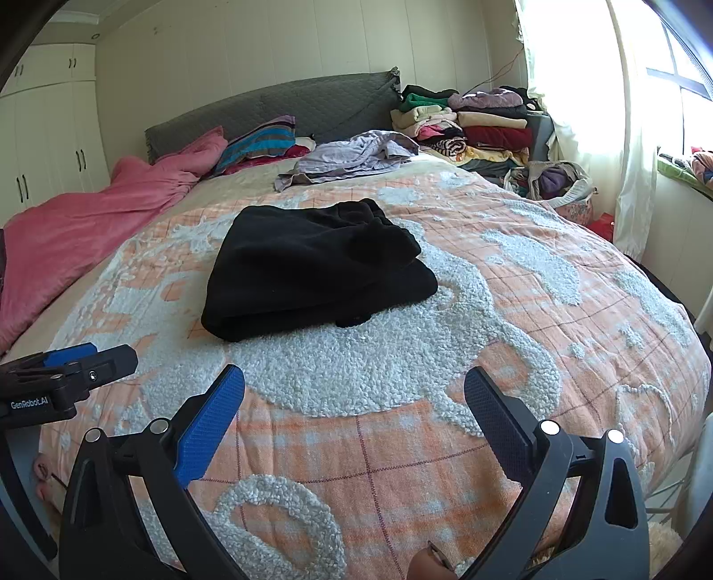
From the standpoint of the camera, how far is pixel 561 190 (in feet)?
3.474

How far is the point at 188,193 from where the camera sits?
1.239 metres

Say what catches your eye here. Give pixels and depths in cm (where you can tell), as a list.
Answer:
- loose lilac garment (353, 155): 83.0 cm
- striped pillow (262, 142): 151.0 cm
- black garment (316, 272): 20.9 cm
- pink blanket (90, 213)

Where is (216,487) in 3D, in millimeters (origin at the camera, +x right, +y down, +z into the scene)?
(-85, 119, 120)

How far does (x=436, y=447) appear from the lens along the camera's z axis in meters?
0.137

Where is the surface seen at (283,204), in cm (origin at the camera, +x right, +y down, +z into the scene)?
(-16.0, -19.8, 57.8)

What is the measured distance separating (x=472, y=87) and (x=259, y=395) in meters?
2.809

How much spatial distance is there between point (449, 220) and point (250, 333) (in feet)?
1.087

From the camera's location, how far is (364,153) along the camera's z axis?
2.744 ft

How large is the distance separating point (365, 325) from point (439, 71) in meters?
2.606

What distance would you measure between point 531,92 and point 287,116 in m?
1.797

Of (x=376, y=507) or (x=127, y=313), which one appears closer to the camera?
(x=376, y=507)

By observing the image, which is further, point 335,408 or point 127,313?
point 127,313

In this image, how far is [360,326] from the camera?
0.222m

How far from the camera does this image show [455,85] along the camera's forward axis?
1.822 m

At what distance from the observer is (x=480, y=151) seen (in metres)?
1.400

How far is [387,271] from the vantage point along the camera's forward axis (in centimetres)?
21.5

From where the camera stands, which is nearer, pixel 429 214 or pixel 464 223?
pixel 464 223
